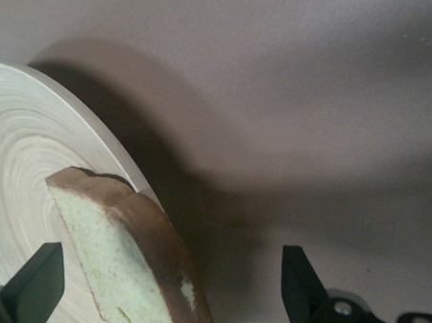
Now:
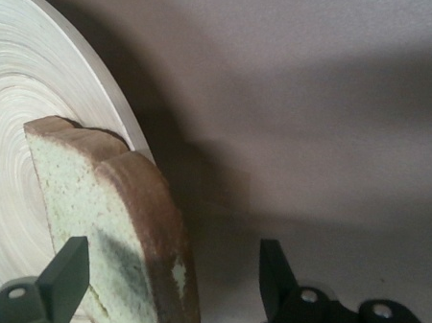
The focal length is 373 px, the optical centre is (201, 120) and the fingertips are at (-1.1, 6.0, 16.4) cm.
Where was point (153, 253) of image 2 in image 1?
[163, 276]
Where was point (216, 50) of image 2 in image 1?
[195, 93]
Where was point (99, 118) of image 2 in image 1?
[107, 165]
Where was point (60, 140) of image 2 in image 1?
[76, 191]
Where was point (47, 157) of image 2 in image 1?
[69, 205]
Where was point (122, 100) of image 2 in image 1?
[121, 150]
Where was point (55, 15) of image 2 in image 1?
[56, 87]
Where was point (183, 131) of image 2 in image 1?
[181, 165]
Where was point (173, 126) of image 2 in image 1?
[171, 161]
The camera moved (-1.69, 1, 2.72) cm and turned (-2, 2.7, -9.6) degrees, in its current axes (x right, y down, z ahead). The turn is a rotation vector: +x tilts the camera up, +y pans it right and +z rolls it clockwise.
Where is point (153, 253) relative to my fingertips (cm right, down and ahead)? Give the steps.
In image 1: (163, 276)
Lens distortion: small
With the camera's turn undone = (163, 276) rotated by (2, -2.7, 9.6) degrees = (122, 252)
Parallax in x = 122 - 153 = -31 px
Pixels from centre = 122 - 201 = -79 px
Depth = (focal length * move right - pixels from centre * move ahead) / parallax = (373 * (-1.69) - (-79) * 2.72) / (-31) = (-630.37 - (-214.88)) / (-31) = -415.49 / (-31) = 13.4 cm
Right of the camera = (x - centre x) * depth / focal length = (153 - 201) * 13.4 / 373 = -1.7 cm
Down from the camera = (y - centre y) * depth / focal length = (253 - 120) * 13.4 / 373 = 4.8 cm
From the fingertips = (right, down, depth) - fingertips = (-1.7, 4.8, 13.4) - (-1.1, 6.0, 16.4) = (-0.6, -1.2, -3.0) cm
Between the fingers? maybe
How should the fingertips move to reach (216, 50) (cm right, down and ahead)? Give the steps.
In image 1: (195, 93)
Lens distortion: small
With the camera's turn undone = (195, 93) rotated by (2, -2.7, 9.6) degrees = (183, 78)
Parallax in x = 183 - 216 = -33 px
Pixels from centre = 183 - 201 = -18 px
Depth = (focal length * move right - pixels from centre * move ahead) / parallax = (373 * (-1.69) - (-18) * 2.72) / (-33) = (-630.37 - (-48.96)) / (-33) = -581.41 / (-33) = 17.6 cm
Right of the camera = (x - centre x) * depth / focal length = (216 - 201) * 17.6 / 373 = 0.7 cm
Down from the camera = (y - centre y) * depth / focal length = (50 - 120) * 17.6 / 373 = -3.3 cm
From the fingertips = (right, down, depth) - fingertips = (0.7, -3.3, 17.6) - (-1.1, 6.0, 16.4) = (1.8, -9.3, 1.2) cm
Between the fingers? no
